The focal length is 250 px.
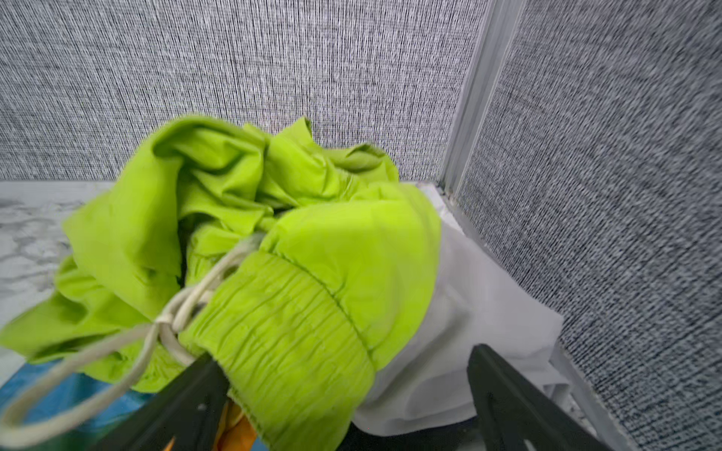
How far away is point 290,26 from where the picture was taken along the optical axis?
0.389 m

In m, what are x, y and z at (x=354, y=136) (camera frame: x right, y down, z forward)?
(0.007, -0.146, 0.487)

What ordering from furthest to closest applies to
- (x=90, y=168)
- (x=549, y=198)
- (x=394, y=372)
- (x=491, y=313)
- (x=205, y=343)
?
(x=90, y=168), (x=549, y=198), (x=491, y=313), (x=394, y=372), (x=205, y=343)

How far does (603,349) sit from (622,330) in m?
0.031

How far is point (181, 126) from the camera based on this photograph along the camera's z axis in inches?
4.92

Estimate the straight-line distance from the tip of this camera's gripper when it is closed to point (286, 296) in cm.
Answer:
3.2

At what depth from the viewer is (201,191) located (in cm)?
14.7

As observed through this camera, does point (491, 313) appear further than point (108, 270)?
Yes

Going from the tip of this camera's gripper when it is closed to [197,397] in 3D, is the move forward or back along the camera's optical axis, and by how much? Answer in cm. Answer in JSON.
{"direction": "back", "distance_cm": 2.0}

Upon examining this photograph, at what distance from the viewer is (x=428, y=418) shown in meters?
0.155

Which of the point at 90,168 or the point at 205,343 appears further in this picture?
the point at 90,168

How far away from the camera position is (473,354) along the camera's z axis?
0.305ft

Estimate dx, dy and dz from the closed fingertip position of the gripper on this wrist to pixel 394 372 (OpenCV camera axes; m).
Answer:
(0.029, 0.042, 0.066)

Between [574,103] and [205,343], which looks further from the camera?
[574,103]

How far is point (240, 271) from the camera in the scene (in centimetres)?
9.9

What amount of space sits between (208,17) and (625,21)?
0.506 metres

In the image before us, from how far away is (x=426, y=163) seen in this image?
1.733ft

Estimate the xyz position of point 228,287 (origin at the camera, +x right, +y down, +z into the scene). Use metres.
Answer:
(-0.045, 0.024, 0.093)

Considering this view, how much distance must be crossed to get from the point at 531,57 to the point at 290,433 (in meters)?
0.467

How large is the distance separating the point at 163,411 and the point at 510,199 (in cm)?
44.9

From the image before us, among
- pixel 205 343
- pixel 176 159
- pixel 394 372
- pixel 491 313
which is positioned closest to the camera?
pixel 205 343

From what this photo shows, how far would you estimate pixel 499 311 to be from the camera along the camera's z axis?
196mm

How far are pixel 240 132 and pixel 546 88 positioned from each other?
1.257 feet

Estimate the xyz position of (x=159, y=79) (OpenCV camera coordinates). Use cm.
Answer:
(-31.2, -20.9, 41.2)

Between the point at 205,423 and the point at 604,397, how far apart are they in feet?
1.275

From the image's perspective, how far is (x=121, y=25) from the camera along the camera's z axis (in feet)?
1.217

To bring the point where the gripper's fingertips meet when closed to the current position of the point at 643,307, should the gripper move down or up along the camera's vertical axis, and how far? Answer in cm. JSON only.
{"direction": "down", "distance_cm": 2.9}
